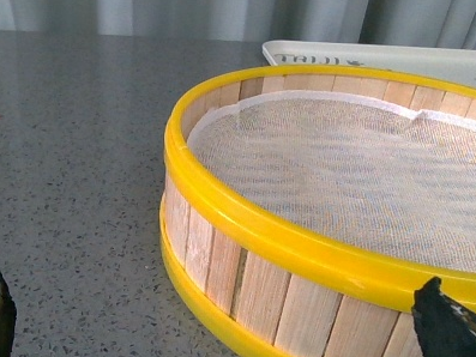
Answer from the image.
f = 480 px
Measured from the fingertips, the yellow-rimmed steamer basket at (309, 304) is 7.5 cm away.
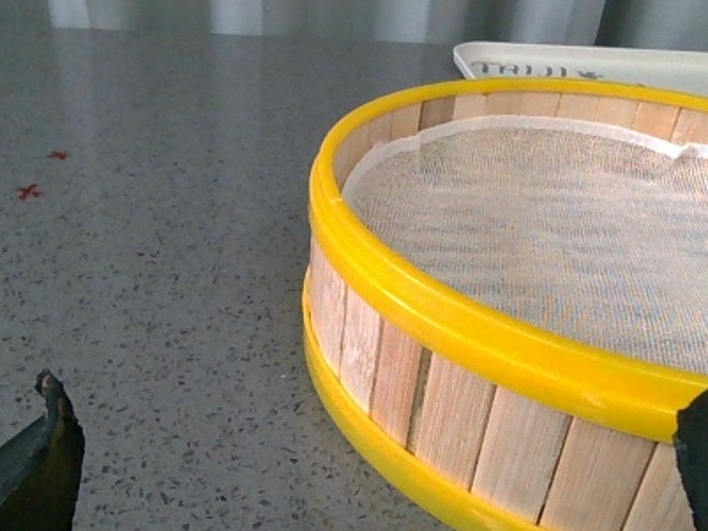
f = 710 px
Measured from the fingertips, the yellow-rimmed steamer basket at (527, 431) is 7.6 cm away.
